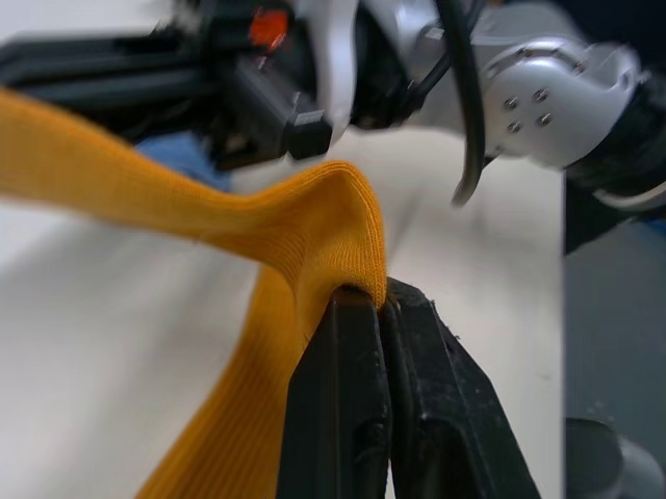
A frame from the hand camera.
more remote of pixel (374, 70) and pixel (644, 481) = pixel (644, 481)
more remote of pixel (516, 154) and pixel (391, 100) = pixel (516, 154)
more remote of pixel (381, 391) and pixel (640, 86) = pixel (640, 86)
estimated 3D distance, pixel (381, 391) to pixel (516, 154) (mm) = 181
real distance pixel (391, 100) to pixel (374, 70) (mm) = 13
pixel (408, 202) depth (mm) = 305
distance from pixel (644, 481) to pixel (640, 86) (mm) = 302
